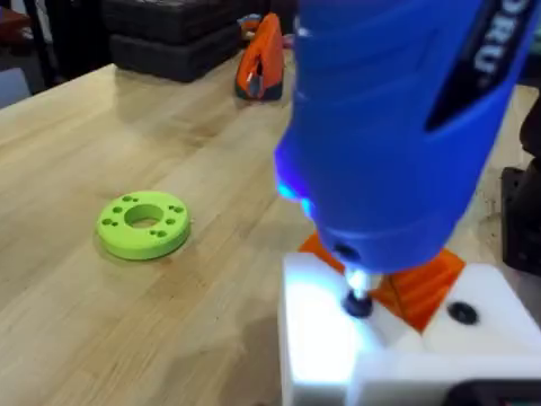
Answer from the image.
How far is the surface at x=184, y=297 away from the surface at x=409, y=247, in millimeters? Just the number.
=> 283
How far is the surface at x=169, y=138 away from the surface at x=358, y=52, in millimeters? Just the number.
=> 523
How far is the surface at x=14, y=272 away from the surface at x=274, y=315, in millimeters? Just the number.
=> 234
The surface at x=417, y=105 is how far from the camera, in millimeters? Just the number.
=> 79
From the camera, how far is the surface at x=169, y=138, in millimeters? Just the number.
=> 573
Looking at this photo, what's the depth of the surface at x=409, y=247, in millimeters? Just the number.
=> 100
